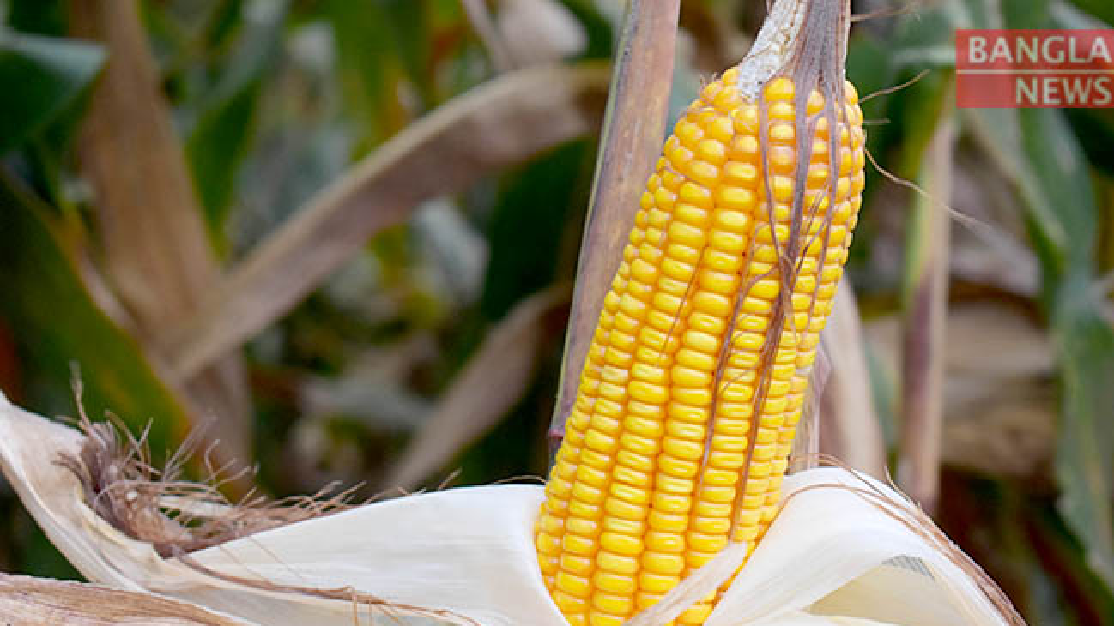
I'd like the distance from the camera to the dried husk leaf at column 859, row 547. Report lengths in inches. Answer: 14.6
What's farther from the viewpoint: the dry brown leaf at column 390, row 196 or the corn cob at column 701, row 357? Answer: dry brown leaf
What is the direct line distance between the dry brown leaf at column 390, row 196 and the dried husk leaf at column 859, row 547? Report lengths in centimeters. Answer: 32.1
